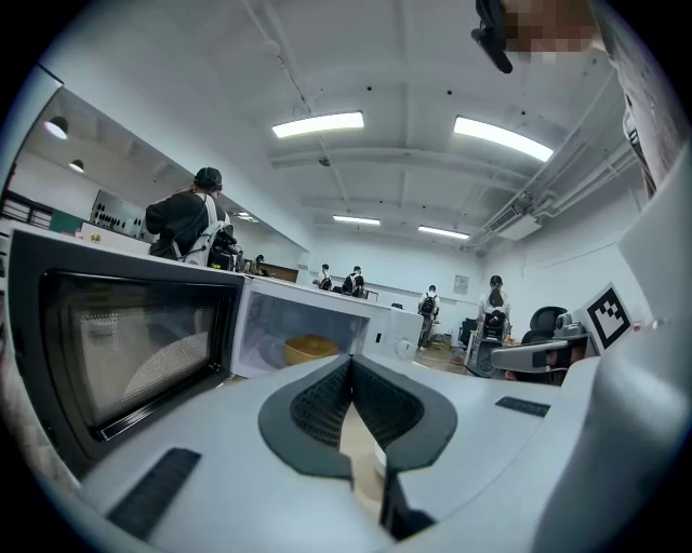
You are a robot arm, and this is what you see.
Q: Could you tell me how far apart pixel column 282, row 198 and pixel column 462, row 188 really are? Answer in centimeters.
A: approx 395.6 cm
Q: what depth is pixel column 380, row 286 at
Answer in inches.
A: Estimated at 188.7 in.
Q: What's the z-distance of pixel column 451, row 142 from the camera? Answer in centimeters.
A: Depth: 182.5 cm.
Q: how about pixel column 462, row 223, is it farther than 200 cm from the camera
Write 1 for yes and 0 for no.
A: 1
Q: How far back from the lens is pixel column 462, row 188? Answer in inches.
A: It's roughly 103.1 in from the lens.
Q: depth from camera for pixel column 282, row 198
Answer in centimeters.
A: The camera is 357.7 cm from pixel column 282, row 198.
